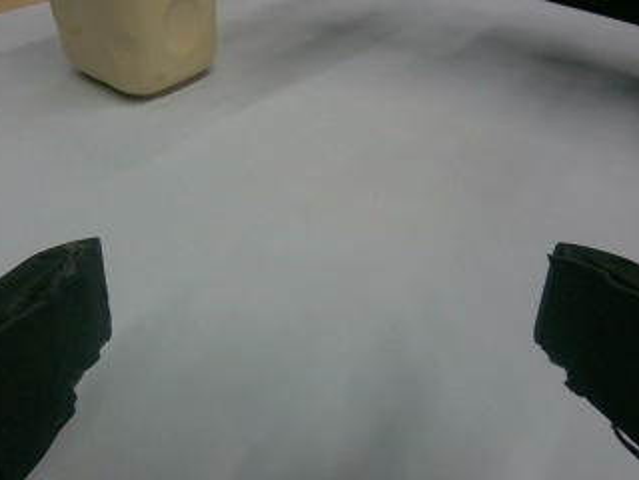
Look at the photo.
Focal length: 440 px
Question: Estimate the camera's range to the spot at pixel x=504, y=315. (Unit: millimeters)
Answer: 193 mm

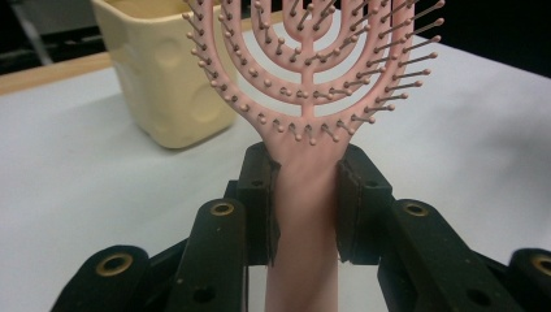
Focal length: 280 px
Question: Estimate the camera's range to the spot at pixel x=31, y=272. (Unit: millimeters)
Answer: 165 mm

